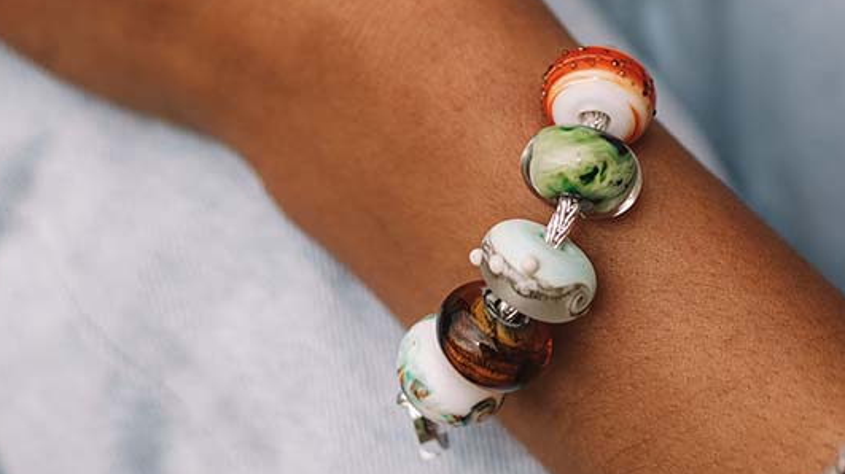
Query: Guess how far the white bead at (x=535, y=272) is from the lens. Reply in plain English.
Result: About 33.7cm from the camera.
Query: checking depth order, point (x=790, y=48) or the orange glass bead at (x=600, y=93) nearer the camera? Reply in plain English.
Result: It's the orange glass bead at (x=600, y=93).
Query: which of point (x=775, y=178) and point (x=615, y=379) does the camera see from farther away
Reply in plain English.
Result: The farther one is point (x=775, y=178).
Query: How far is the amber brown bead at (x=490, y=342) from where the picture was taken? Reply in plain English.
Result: Looks like 34.0cm.
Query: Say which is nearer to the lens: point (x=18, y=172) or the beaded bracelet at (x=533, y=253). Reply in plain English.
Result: The beaded bracelet at (x=533, y=253) is the nearer one.
